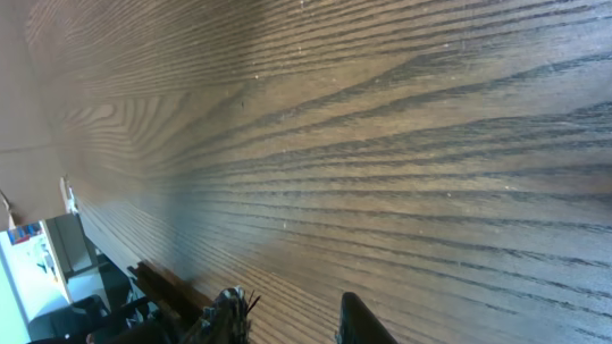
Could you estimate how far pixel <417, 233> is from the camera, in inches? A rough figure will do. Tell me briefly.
6 in, roughly.
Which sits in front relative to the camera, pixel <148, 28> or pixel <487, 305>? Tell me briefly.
Pretty sure it's pixel <487, 305>.
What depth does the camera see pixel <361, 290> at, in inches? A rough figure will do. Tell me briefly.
Looks like 7 in.
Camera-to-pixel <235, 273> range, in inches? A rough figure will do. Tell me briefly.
Depth: 11 in.
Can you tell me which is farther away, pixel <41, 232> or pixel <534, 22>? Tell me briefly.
pixel <41, 232>
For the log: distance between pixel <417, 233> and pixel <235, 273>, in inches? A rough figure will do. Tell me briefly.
My estimate is 7 in.
